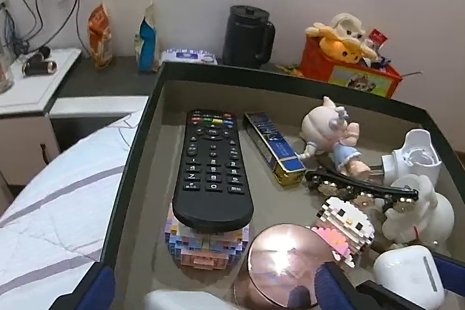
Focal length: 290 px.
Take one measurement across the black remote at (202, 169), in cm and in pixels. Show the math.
Physical size ≈ 4.3 cm
Opposite edges: (179, 166), (246, 177)
Apparent size = √((246 − 179)² + (177 − 166)²) = 68 px
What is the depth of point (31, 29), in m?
0.839
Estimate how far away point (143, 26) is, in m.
0.777
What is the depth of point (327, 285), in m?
0.102
